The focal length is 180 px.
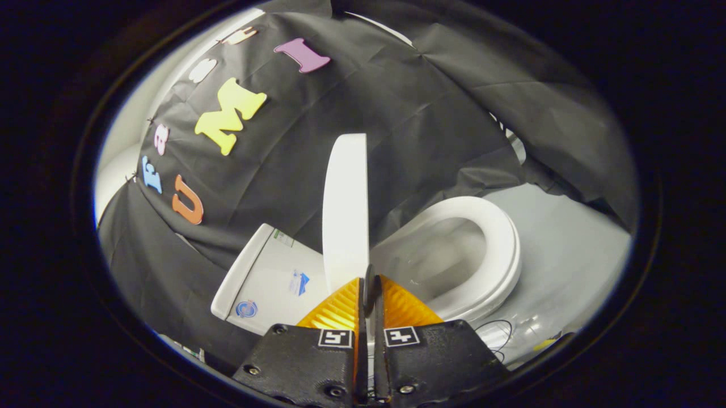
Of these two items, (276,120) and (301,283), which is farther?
(276,120)

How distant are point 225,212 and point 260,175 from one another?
1.364ft

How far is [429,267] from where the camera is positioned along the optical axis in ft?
1.549

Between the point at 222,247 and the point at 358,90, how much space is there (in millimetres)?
1518

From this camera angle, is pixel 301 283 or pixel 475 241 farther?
pixel 301 283

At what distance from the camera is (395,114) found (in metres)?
0.833

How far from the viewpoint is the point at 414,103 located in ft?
2.578

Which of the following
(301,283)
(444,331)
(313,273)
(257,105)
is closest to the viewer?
(444,331)

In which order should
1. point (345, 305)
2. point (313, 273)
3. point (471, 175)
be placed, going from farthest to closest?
point (471, 175)
point (313, 273)
point (345, 305)

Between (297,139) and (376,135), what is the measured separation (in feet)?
1.325

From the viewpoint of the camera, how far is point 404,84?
0.710 metres

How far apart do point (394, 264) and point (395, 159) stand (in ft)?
2.258

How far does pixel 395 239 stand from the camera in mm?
486

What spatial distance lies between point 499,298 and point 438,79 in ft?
3.298

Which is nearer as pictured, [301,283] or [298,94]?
[301,283]

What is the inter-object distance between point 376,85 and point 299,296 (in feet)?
3.435

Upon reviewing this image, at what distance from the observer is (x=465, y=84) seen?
50.6 cm

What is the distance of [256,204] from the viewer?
3.054 feet

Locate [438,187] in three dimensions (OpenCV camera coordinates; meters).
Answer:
(0.435, -0.140, 1.074)

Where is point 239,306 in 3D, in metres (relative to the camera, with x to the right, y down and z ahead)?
(-0.260, 0.231, 0.241)

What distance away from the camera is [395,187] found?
1.049 metres

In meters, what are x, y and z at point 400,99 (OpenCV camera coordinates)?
(0.166, -0.638, 0.778)

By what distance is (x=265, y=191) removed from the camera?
35.72 inches
